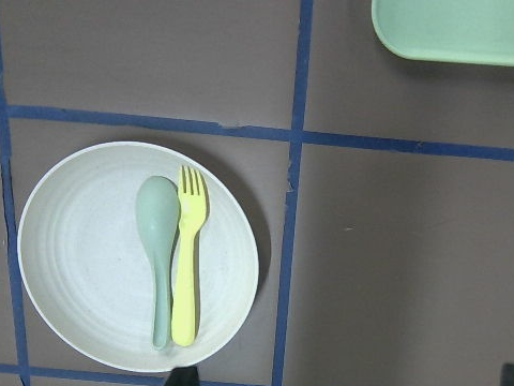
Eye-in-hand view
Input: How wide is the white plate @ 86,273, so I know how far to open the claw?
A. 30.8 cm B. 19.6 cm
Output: B.
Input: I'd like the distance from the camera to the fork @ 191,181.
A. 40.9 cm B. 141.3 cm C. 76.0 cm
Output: A.
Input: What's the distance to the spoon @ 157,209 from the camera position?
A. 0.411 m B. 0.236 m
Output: A.
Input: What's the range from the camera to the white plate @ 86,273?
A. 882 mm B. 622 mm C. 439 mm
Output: C.
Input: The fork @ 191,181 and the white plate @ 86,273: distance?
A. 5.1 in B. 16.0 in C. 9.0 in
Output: A.
